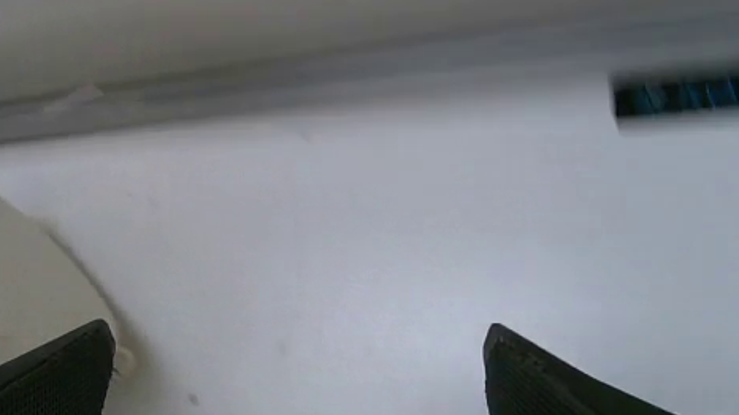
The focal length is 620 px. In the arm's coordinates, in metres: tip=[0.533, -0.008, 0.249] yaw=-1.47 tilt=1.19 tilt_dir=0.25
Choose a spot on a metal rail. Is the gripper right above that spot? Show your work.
Metal rail: at (340, 76)
Where the gripper would land: (453, 403)
Offset right in the picture ~ -0.069 m
Offset up in the picture ~ 0.233 m
Picture right, in the arm's axes = (cos(yaw), sin(yaw)) = (cos(-1.47), sin(-1.47)) = (0.101, -0.995)
Picture up, in the arm's axes = (-sin(yaw), cos(yaw)) = (0.995, 0.101)
Move = offset right * picture right + offset up * picture up = -0.069 * (0.101, -0.995) + 0.233 * (0.995, 0.101) = (0.225, 0.092) m
Target = tip + move = (0.533, -0.008) + (0.225, 0.092) = (0.758, 0.084) m
Length of the move = sqrt(0.225**2 + 0.092**2) = 0.243 m
Lined up (within 0.02 m)? 0.243 >= 0.02, so no
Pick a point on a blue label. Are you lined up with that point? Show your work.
Blue label: at (719, 89)
Where the gripper would land: (453, 403)
Offset right in the picture ~ 0.163 m
Offset up in the picture ~ 0.175 m
Picture right, in the arm's axes = (cos(yaw), sin(yaw)) = (cos(-1.47), sin(-1.47)) = (0.101, -0.995)
Picture up, in the arm's axes = (-sin(yaw), cos(yaw)) = (0.995, 0.101)
Move = offset right * picture right + offset up * picture up = 0.163 * (0.101, -0.995) + 0.175 * (0.995, 0.101) = (0.191, -0.145) m
Target = tip + move = (0.533, -0.008) + (0.191, -0.145) = (0.724, -0.153) m
Length of the move = sqrt(0.191**2 + (-0.145)**2) = 0.240 m
Lined up (within 0.02 m)? 0.240 >= 0.02, so no
